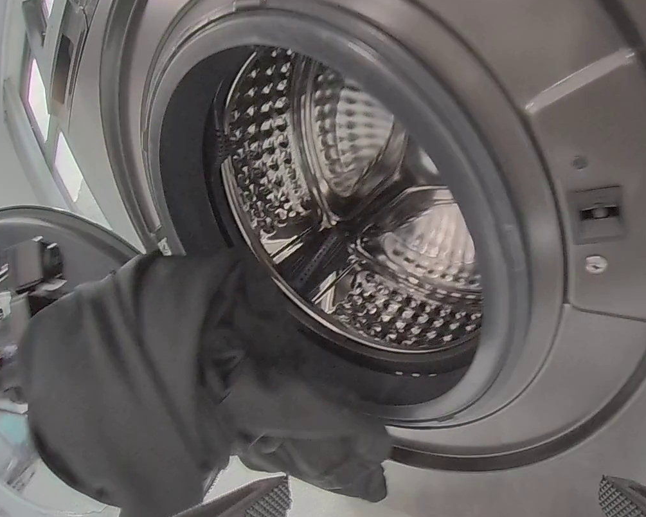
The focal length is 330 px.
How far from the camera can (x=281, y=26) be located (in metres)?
0.14

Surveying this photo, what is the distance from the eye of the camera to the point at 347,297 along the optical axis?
0.57 meters

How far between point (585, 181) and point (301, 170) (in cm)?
53.2

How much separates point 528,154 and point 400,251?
46.1 centimetres

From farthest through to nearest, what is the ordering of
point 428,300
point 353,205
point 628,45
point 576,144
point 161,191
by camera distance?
point 353,205
point 428,300
point 161,191
point 576,144
point 628,45

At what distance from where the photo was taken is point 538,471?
184 millimetres

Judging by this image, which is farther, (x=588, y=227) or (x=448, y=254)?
(x=448, y=254)

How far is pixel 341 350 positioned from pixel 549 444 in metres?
0.24

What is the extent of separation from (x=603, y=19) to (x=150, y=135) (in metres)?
0.29

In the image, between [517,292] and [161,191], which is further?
[161,191]

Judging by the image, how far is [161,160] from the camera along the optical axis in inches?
10.77

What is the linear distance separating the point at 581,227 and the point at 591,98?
49mm

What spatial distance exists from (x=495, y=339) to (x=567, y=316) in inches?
1.63

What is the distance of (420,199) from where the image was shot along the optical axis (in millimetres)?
477

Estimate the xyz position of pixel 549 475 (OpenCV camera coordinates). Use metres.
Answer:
(0.163, 0.166, 0.179)

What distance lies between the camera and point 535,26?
0.276 feet

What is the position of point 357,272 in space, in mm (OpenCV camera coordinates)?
(60, 25, 605)

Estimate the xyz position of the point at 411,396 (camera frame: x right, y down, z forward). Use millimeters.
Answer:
(70, 116, 258)

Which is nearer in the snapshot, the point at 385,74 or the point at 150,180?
the point at 385,74

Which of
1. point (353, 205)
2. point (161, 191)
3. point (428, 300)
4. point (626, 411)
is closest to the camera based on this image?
point (626, 411)

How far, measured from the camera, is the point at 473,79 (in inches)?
4.30

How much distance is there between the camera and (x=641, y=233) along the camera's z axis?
8.5cm

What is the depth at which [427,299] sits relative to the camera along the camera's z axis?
1.604ft
